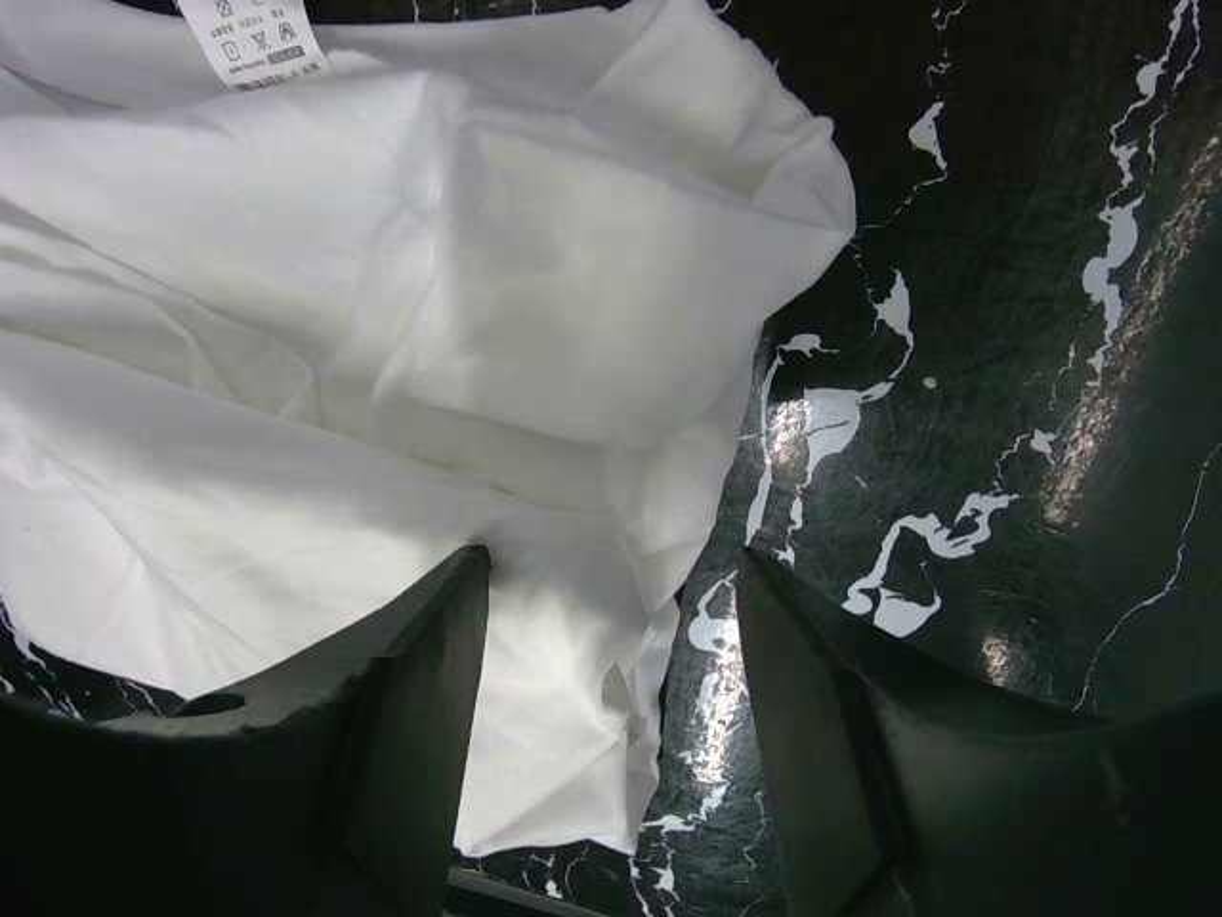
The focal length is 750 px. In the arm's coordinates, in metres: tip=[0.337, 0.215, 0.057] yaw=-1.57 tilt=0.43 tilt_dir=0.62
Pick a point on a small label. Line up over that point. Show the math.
Small label: at (256, 42)
Going straight down, the gripper lands at: (635, 507)
Error right in the image ≈ -0.077 m
Error up in the image ≈ 0.091 m
Image right, in the arm's axes = (cos(yaw), sin(yaw)) = (cos(-1.57), sin(-1.57)) = (0.001, -1.000)
Image up, in the arm's axes = (-sin(yaw), cos(yaw)) = (1.000, 0.001)
Move = error right × image right + error up × image up = -0.077 × (0.001, -1.000) + 0.091 × (1.000, 0.001) = (0.091, 0.077) m
New position = tip + move = (0.337, 0.215) + (0.091, 0.077) = (0.428, 0.292) m
Distance to move = √(0.091² + 0.077²) = 0.119 m
Lined up to begin with (within 0.02 m)? 0.119 ≥ 0.02, so no
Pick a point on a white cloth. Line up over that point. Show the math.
White cloth: at (417, 304)
Going straight down, the gripper lands at: (635, 507)
Error right in the image ≈ -0.046 m
Error up in the image ≈ 0.043 m
Image right, in the arm's axes = (cos(yaw), sin(yaw)) = (cos(-1.57), sin(-1.57)) = (0.001, -1.000)
Image up, in the arm's axes = (-sin(yaw), cos(yaw)) = (1.000, 0.001)
Move = error right × image right + error up × image up = -0.046 × (0.001, -1.000) + 0.043 × (1.000, 0.001) = (0.043, 0.046) m
New position = tip + move = (0.337, 0.215) + (0.043, 0.046) = (0.380, 0.261) m
Distance to move = √(0.043² + 0.046²) = 0.063 m
Lined up to begin with (within 0.02 m)? 0.063 ≥ 0.02, so no
